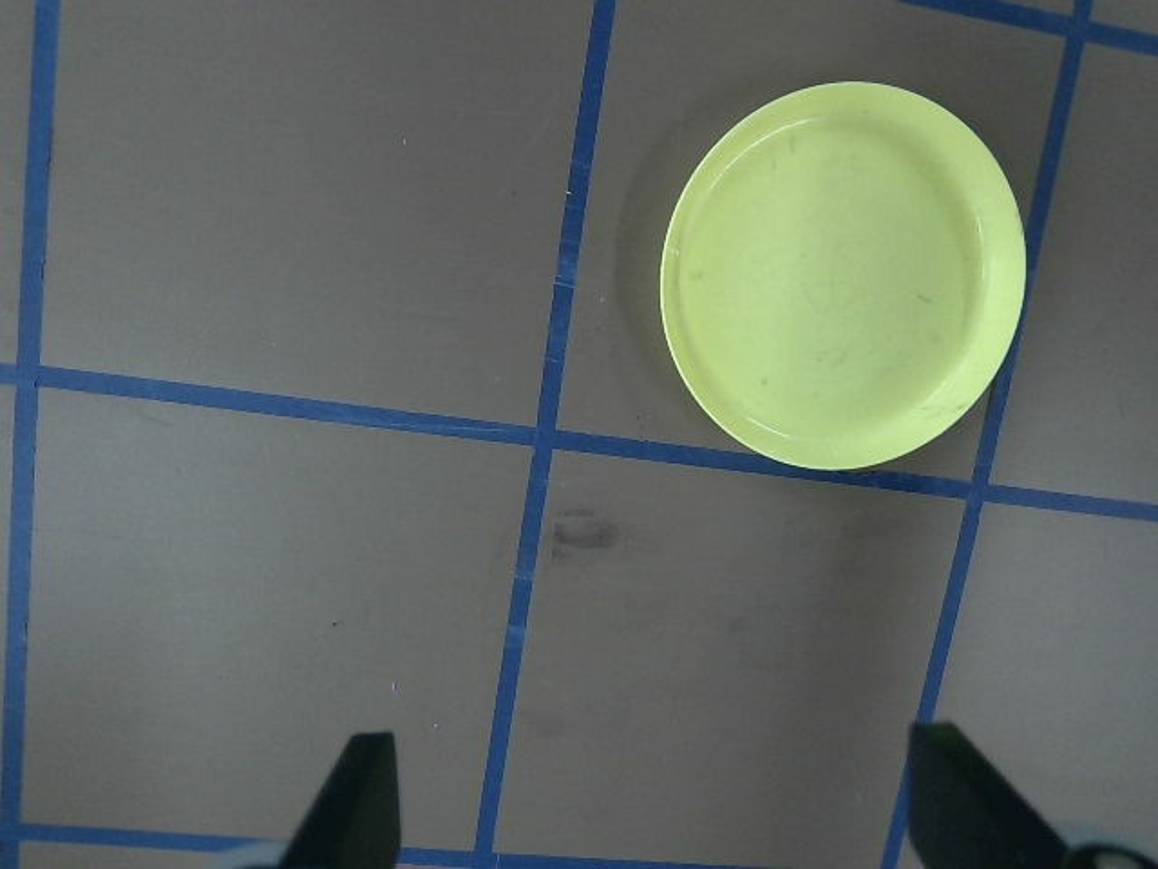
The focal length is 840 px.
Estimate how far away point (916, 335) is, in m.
0.429
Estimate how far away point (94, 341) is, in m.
0.390
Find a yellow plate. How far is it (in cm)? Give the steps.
Position in the image: (842, 276)
Opposite edges: (843, 84), (843, 467)
Apparent size = 467 - 84 = 383 px
Actual size ~ 18.5 cm
Distance from the camera = focal length * actual size / apparent size = 840 * 18.5 / 383 = 40.6 cm
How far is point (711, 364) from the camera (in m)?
0.418
